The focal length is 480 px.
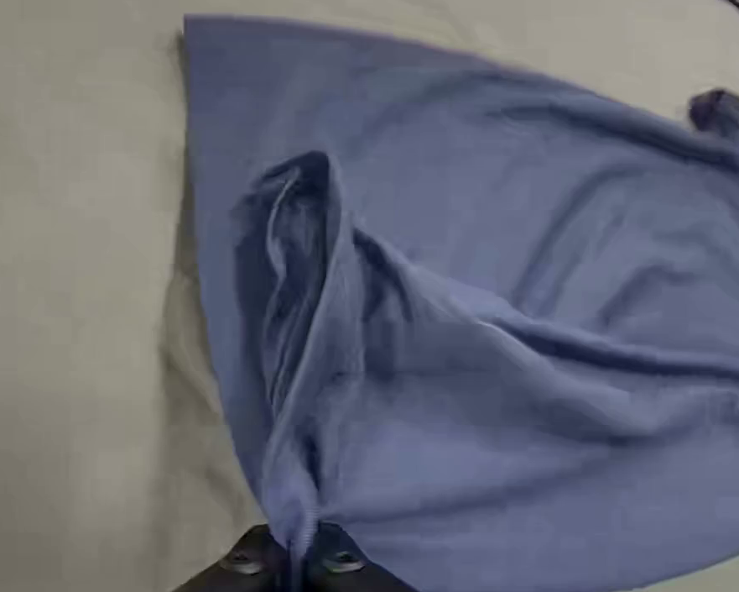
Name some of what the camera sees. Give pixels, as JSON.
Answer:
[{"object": "shirt", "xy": [524, 282]}]

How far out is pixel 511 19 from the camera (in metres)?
0.370

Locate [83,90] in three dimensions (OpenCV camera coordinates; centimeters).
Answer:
(-15.0, -11.5, 21.2)

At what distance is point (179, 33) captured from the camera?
9.73 inches

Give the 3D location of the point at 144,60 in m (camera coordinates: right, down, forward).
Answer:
(-0.123, -0.138, 0.232)

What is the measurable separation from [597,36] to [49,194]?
0.502m

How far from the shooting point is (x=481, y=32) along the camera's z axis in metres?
0.342

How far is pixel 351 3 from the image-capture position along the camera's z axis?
307 millimetres

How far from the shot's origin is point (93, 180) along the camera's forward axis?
195 millimetres

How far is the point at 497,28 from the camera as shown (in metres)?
0.352

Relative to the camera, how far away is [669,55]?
0.478 meters

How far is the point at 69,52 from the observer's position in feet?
0.718

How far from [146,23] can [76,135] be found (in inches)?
3.95

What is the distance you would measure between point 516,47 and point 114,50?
0.973 ft
